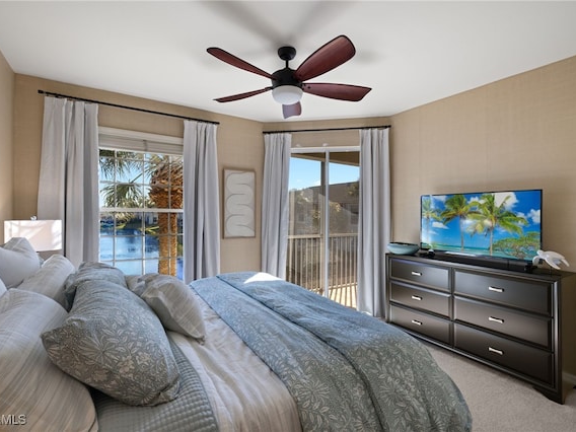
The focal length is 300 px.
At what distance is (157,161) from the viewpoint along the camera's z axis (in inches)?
146

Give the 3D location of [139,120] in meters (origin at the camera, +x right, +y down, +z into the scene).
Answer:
(-1.74, -1.12, 3.50)

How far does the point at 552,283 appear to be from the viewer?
7.72ft

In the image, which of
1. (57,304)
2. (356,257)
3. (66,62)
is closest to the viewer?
(57,304)

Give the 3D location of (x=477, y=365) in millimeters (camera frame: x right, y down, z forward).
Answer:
(1737, 1375, 2836)

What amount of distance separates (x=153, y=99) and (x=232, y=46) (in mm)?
1622

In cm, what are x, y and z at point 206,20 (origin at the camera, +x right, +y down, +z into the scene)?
(-57, -136, 211)

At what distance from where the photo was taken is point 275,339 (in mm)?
1475

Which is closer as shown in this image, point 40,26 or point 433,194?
point 40,26

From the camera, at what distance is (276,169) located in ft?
14.0

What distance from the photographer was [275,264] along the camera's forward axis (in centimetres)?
423

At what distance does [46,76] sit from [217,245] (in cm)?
247

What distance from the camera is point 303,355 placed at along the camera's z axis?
4.36 ft

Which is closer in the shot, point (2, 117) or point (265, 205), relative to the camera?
point (2, 117)

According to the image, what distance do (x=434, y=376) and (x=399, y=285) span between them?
2.09 meters

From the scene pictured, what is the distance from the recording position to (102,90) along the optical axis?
10.7ft

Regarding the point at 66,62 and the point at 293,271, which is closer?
the point at 66,62

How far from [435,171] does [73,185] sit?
399cm

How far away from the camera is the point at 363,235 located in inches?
164

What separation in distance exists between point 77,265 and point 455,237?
390cm

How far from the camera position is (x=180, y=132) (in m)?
3.75

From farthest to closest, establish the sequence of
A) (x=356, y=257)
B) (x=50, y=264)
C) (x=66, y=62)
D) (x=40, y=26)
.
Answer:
1. (x=356, y=257)
2. (x=66, y=62)
3. (x=40, y=26)
4. (x=50, y=264)

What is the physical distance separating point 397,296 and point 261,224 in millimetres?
1993
